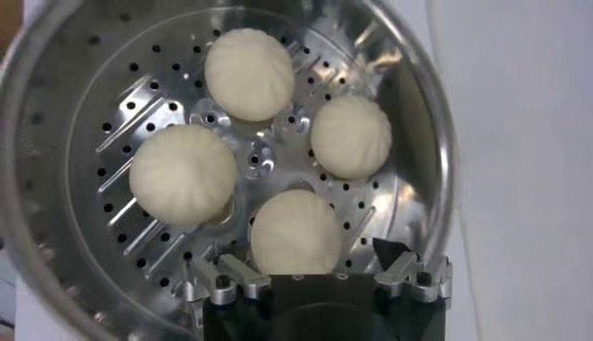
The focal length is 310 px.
Give the depth of the bun at column 296, row 233 relative to the camera. Measure in millimeters. -> 239
Pick the farther one: the perforated tray at column 120, row 120 or point column 36, row 268. -> perforated tray at column 120, row 120
Find the real distance, not the image one, between point column 184, row 190 and the bun at column 296, row 233. Measure in millimeters. -> 91
Is point column 184, row 190 nearer than 380 millimetres to the camera or not? Write 1 for yes and 0 for no. -> 1
